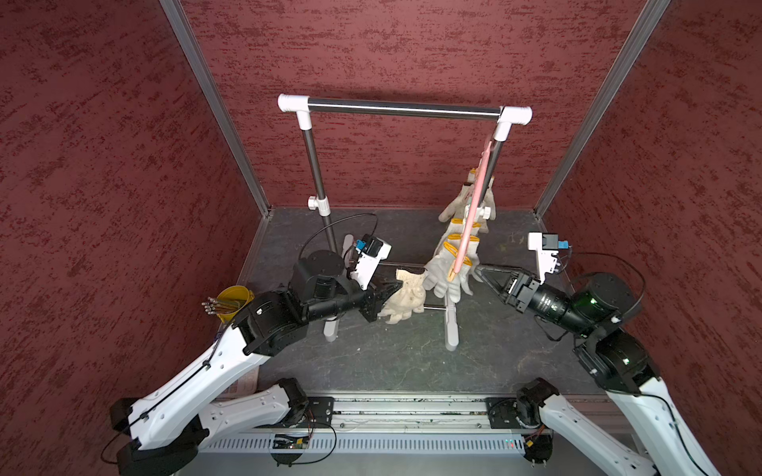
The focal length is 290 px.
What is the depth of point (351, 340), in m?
0.88
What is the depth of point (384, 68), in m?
0.83
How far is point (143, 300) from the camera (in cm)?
65.4
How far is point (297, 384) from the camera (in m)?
0.69
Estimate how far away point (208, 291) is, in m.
0.88
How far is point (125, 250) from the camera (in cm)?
61.0
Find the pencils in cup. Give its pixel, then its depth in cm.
(212, 306), 75.4 cm
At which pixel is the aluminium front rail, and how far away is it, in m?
(395, 413), 0.766 m
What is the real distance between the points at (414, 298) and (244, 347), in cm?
33.6
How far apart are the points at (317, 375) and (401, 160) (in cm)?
76.5
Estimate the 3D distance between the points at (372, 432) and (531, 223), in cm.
95.9
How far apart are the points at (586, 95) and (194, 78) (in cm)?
117.3
